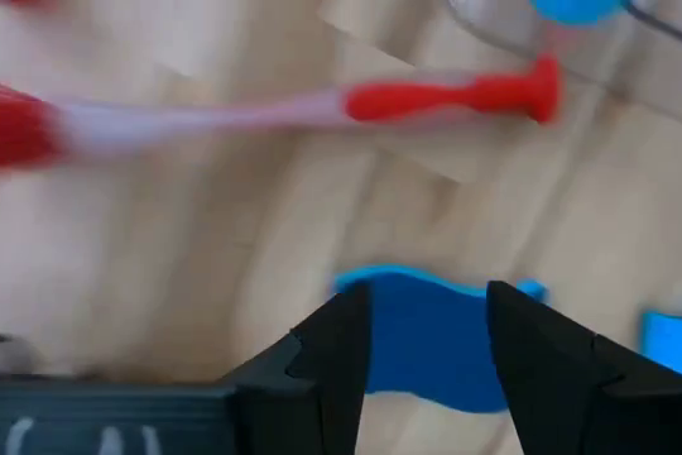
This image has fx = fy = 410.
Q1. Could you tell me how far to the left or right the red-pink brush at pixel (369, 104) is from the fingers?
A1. Best guess: 23 millimeters left.

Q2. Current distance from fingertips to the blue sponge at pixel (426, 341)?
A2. That's about 111 millimeters.

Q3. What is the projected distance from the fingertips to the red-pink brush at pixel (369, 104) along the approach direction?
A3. 93 millimeters from the fingertips.

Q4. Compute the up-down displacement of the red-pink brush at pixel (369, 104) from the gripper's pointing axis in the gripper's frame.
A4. Just 46 millimeters up.

